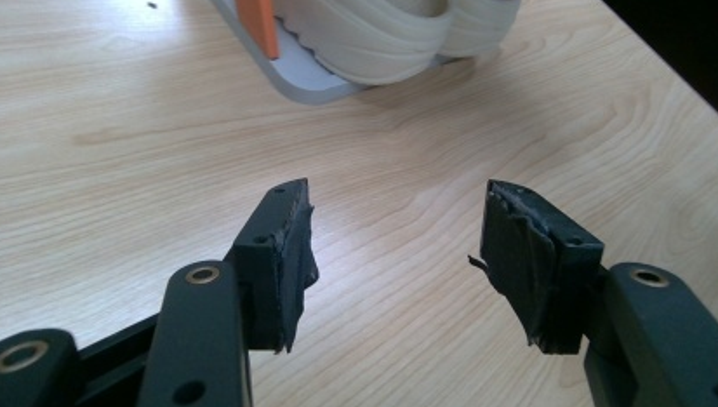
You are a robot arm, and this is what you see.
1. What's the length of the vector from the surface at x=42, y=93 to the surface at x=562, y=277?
22.8 centimetres
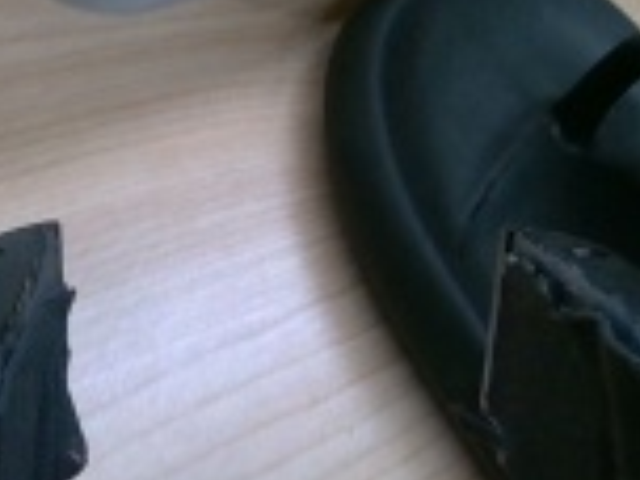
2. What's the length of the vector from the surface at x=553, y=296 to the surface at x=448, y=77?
13.2 centimetres
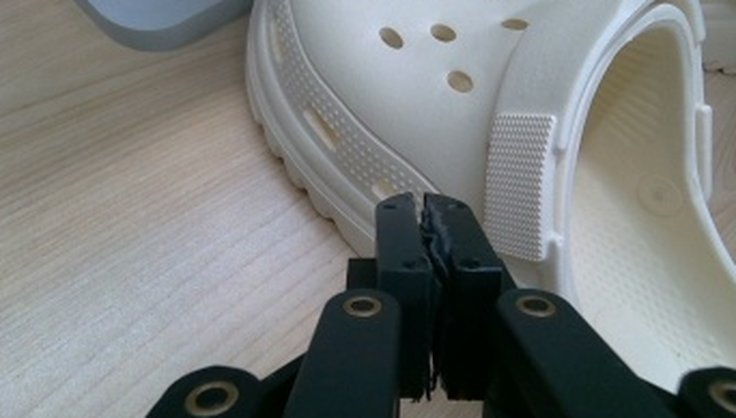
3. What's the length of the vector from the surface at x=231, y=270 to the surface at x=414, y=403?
8.3 centimetres
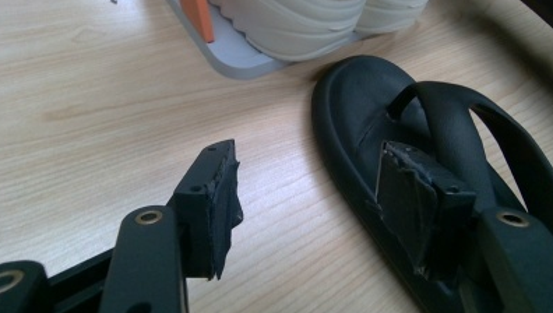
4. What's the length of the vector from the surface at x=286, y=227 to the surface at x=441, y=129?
10.6 centimetres
